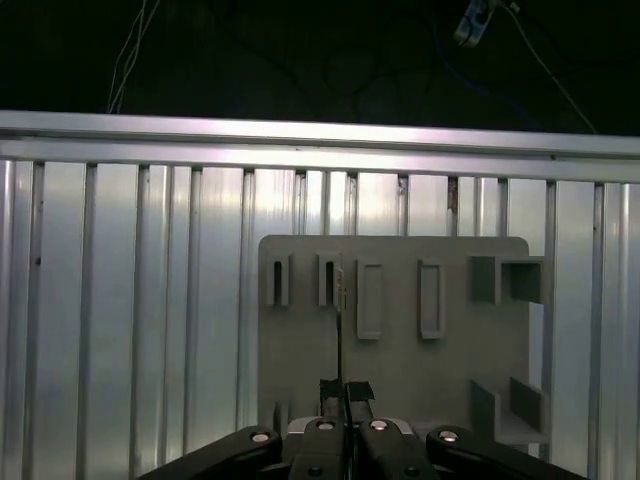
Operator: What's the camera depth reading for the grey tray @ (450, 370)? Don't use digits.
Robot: Thirty centimetres.
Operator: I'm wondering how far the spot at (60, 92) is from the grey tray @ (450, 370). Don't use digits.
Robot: One hundred twenty-six centimetres.
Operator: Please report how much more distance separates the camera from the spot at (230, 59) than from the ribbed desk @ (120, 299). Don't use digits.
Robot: Eighty-two centimetres.
